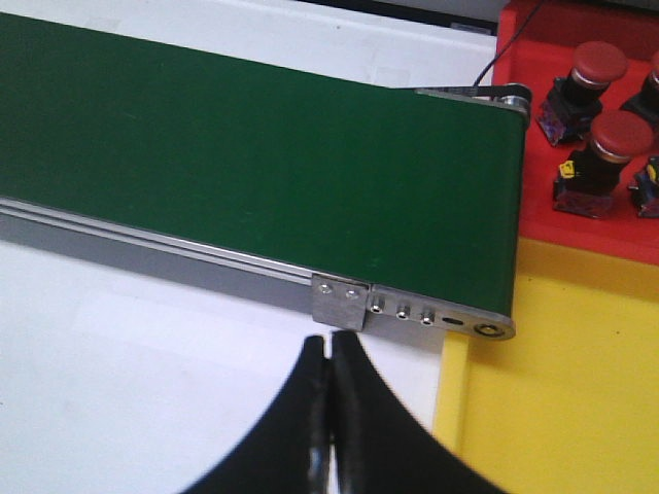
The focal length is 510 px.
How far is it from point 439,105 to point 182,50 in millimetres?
187

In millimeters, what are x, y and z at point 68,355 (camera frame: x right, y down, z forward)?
(-166, 78, 330)

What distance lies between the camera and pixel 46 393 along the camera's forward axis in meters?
0.318

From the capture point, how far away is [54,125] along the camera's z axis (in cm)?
33.4

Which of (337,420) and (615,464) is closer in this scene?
(337,420)

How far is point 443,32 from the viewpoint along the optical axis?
488mm

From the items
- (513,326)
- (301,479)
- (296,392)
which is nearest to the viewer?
(301,479)

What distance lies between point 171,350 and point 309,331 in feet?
0.298

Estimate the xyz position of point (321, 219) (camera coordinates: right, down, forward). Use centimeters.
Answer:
(-0.3, -0.9, 30.1)

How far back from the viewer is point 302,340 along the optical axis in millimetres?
337

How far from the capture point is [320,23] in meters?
0.491

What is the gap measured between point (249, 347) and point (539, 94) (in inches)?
13.01

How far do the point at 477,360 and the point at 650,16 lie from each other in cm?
35.0

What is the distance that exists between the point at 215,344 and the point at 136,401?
58 mm

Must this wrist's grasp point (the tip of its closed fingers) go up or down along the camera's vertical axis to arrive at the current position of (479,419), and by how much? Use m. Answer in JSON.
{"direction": "down", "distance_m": 0.080}

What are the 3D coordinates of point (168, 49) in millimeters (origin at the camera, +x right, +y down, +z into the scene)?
(-114, -134, 369)

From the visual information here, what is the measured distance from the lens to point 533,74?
1.514 feet

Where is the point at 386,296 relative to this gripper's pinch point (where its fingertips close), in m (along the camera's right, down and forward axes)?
(0.031, 0.002, 0.164)

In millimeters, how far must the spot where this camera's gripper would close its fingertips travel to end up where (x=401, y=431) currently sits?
43

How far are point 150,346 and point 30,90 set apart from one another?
19.4cm

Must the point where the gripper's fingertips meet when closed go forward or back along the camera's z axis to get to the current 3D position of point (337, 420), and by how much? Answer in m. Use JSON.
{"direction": "back", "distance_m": 0.025}

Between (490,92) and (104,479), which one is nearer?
(104,479)

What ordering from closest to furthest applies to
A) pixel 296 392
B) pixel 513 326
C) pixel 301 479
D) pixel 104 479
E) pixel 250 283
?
1. pixel 301 479
2. pixel 296 392
3. pixel 513 326
4. pixel 104 479
5. pixel 250 283

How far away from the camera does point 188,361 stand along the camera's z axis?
32.9cm

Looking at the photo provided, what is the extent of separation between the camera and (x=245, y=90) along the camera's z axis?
35.1cm

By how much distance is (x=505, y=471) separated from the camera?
0.296 metres

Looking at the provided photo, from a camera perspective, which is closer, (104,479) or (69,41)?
(104,479)
